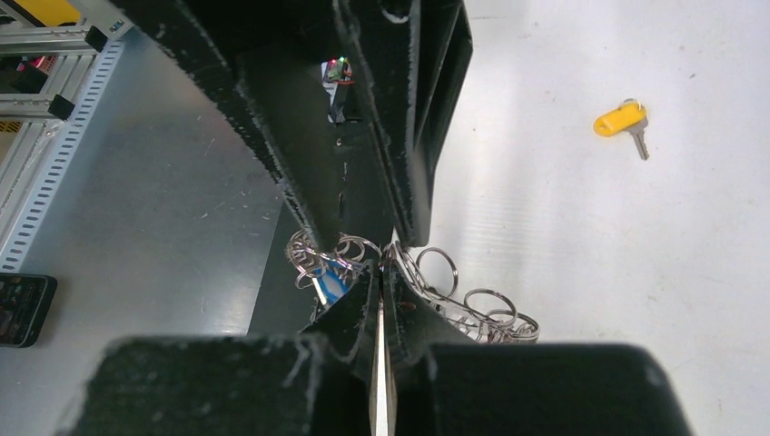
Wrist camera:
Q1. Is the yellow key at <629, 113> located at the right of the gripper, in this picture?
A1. Yes.

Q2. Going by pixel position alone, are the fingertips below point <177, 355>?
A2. No.

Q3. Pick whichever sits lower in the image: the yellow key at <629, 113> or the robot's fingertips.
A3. The robot's fingertips.

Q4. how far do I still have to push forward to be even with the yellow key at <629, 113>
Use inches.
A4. 9.2

